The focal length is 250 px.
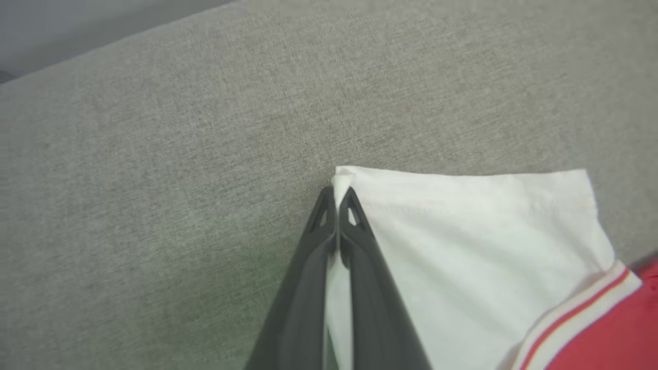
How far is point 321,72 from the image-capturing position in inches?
4.60

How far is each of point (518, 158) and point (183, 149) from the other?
152 mm

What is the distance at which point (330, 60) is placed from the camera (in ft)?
0.388

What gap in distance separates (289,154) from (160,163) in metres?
0.055

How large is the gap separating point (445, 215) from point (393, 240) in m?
0.026

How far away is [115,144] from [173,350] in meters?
0.089

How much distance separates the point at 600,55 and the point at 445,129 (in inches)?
4.22

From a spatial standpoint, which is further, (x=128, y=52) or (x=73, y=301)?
(x=128, y=52)

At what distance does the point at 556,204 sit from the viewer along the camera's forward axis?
11.5 cm

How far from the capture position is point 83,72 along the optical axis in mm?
114

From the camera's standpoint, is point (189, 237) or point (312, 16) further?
point (312, 16)

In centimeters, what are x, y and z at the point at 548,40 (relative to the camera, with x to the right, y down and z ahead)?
(11.6, -7.2, 12.6)

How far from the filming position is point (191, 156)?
0.351 ft

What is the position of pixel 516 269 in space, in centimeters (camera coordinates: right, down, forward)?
(8.4, 4.1, 10.8)

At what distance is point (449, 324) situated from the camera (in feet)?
0.341

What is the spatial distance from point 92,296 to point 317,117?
0.394 ft

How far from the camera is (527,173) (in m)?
0.115

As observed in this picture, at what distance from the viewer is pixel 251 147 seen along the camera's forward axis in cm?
10.9

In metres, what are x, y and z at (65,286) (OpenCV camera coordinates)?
(-0.109, 0.046, 0.097)

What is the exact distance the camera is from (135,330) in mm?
97
